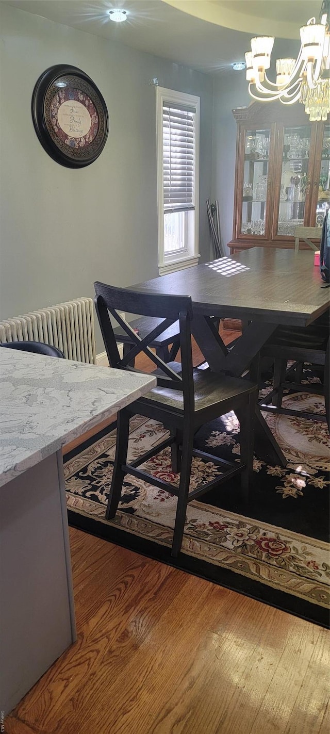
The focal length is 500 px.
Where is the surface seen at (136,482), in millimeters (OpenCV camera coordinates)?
(-132, 532, 2320)

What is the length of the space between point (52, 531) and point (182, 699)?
22.2 inches

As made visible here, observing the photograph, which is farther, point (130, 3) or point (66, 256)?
point (66, 256)

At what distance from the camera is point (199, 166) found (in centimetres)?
475

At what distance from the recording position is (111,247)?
370cm

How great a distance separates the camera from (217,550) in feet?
6.09

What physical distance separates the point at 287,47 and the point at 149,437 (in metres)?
3.50

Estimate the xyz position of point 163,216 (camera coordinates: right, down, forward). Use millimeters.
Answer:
(-11, -1286, 4297)

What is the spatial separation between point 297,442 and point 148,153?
258 centimetres

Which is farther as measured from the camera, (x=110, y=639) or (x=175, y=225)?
(x=175, y=225)

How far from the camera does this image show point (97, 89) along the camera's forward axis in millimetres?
3262

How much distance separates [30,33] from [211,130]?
2521 millimetres

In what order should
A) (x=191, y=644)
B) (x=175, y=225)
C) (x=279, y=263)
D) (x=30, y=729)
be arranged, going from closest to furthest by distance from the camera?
1. (x=30, y=729)
2. (x=191, y=644)
3. (x=279, y=263)
4. (x=175, y=225)

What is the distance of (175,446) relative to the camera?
2322mm

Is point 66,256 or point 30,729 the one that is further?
point 66,256

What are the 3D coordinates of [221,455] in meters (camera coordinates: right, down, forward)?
(0.29, 0.45, 2.54)

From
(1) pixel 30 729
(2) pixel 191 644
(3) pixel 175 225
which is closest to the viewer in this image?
(1) pixel 30 729

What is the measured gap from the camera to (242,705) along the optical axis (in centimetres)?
130

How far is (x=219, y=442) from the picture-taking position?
265 cm

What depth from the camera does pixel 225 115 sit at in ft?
15.9

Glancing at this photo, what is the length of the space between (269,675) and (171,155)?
12.9ft

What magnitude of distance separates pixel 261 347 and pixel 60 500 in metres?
1.34

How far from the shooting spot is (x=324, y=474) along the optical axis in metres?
2.34
